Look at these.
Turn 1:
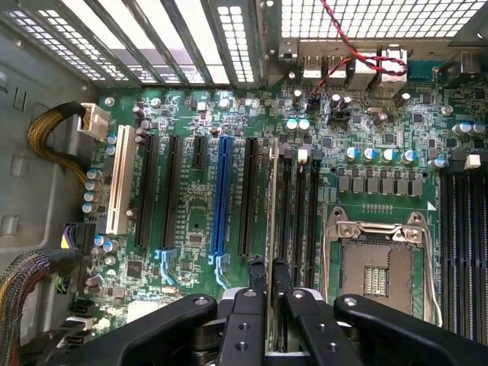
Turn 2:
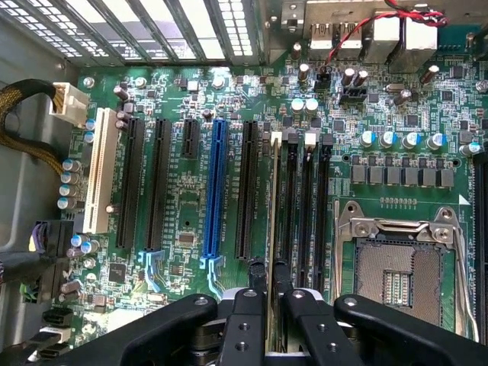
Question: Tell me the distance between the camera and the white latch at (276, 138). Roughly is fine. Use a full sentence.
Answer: Along the camera's viewing axis, the white latch at (276, 138) is 19 centimeters out.

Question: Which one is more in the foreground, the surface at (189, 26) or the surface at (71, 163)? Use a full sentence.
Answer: In the depth comparison of the surface at (189, 26) and the surface at (71, 163), the closer one is the surface at (189, 26).

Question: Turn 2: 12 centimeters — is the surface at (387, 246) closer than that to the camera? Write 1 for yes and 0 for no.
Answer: 0

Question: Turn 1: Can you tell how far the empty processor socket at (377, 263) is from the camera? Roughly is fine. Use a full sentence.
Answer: The empty processor socket at (377, 263) sits 21 centimeters from the camera.

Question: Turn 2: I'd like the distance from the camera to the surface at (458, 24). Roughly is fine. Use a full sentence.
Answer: Looking through the camera, the surface at (458, 24) is about 18 centimeters away.

